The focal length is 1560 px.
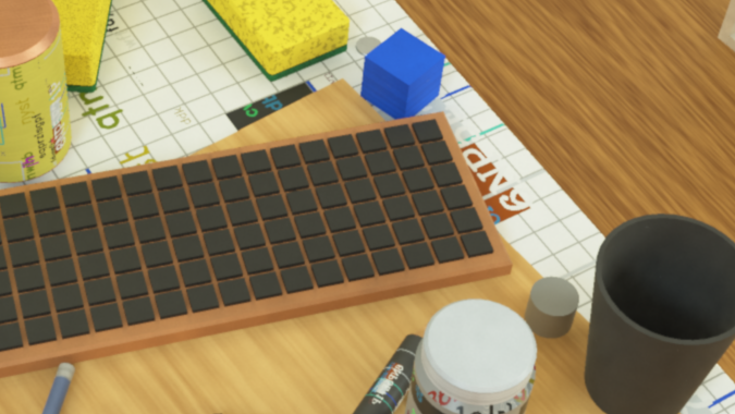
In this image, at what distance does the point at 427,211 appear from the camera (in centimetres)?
96.2

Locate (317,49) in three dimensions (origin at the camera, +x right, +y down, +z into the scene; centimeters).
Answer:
(-3.4, -10.6, 105.1)

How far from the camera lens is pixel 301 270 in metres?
0.926

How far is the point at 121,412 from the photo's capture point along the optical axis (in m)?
0.873

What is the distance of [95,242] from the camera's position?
927mm

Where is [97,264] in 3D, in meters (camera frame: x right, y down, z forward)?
(-0.159, 0.034, 0.917)

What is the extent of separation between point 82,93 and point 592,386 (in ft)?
1.274

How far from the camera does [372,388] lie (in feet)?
2.880

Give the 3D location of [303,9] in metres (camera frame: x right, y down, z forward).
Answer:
(-0.043, -0.133, 1.052)

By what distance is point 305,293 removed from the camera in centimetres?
91.9

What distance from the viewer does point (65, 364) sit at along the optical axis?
88.0 centimetres

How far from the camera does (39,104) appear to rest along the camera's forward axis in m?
0.929

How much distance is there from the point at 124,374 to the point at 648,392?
0.968ft

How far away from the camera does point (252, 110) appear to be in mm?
1031
